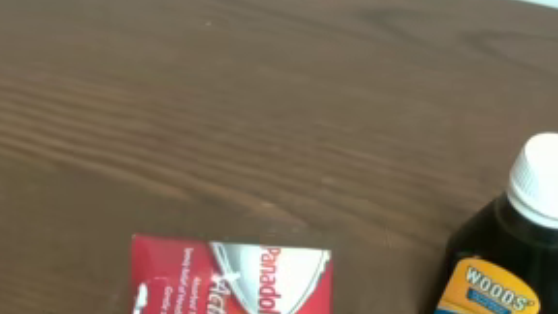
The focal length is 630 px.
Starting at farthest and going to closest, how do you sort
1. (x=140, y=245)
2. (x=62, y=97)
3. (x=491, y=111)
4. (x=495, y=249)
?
(x=491, y=111) > (x=62, y=97) > (x=140, y=245) > (x=495, y=249)

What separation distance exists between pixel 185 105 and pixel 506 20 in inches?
12.14

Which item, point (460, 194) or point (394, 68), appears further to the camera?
point (394, 68)

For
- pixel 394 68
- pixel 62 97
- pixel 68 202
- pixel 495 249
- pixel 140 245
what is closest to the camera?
pixel 495 249

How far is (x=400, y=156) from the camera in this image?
383 millimetres

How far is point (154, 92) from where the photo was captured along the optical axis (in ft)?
1.341

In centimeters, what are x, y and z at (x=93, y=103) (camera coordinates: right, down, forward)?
(-11.2, -3.2, 39.4)

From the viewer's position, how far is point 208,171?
0.357 m

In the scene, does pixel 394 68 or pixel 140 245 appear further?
pixel 394 68

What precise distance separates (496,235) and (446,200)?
125 mm

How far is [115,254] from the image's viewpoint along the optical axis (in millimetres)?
306

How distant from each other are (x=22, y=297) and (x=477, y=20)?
42.1 cm

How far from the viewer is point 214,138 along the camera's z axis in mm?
379

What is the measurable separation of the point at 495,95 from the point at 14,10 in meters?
0.352

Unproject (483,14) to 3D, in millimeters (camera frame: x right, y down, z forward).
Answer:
(182, -126, 548)

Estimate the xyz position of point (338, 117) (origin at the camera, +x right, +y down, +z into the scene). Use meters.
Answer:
(0.039, -0.026, 0.409)

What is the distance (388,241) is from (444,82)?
0.171 metres

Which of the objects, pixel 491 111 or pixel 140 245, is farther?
pixel 491 111

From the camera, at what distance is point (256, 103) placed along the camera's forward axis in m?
0.411

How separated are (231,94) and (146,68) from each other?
0.061 metres

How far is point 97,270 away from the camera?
0.298m

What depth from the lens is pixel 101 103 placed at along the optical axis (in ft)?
1.293

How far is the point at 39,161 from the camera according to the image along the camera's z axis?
35.0 cm
